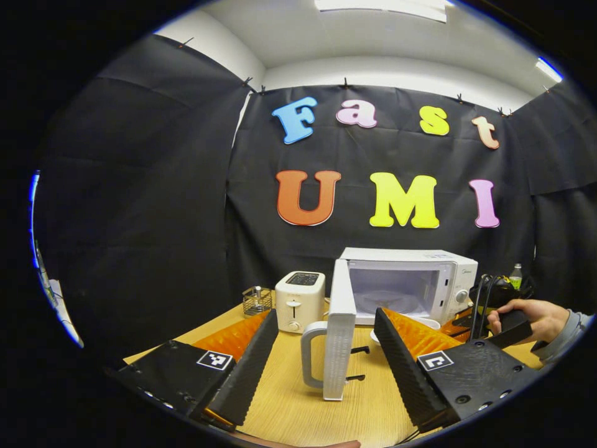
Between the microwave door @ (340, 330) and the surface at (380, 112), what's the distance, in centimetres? 117.8 centimetres
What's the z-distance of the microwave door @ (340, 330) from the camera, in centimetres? 18.1 centimetres
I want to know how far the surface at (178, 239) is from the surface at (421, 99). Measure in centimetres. 158.3 centimetres
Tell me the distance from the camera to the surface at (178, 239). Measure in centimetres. 77.0 centimetres
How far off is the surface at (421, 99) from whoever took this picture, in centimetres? 81.7 centimetres
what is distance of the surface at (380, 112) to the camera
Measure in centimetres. 88.9 centimetres
